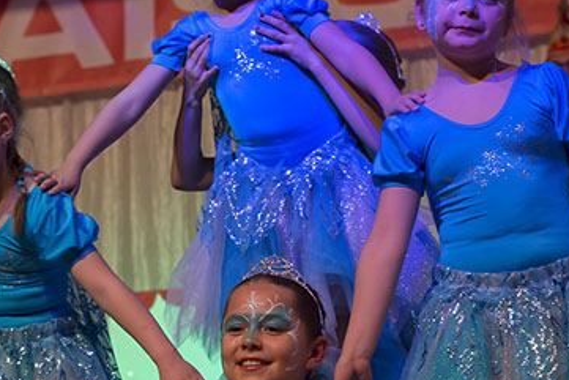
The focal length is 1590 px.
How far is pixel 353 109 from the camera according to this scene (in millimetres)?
3365

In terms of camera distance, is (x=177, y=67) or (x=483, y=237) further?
(x=177, y=67)

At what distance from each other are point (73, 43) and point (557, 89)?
358cm

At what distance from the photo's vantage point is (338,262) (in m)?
3.22

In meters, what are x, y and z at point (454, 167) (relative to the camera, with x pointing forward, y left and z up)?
(2.98, -0.31, 0.04)

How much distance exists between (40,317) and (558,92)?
43.2 inches

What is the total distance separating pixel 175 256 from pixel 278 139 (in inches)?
118

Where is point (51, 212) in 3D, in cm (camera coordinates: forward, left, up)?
(315, 46, -4)

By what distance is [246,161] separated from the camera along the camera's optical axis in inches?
133

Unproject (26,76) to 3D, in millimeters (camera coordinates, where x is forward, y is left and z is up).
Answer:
(6351, 1037, 457)

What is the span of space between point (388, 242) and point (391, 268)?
0.17ft

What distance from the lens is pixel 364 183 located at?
131 inches

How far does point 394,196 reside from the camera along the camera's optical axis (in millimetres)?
3008

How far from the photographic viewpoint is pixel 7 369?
3071mm

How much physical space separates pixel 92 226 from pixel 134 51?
3.11m

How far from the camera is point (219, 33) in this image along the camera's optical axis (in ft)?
11.4

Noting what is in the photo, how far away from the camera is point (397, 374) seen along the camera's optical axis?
3228 mm

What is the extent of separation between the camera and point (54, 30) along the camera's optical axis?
6.33 metres

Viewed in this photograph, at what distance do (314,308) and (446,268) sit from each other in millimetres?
276

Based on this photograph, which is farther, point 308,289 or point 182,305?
point 182,305
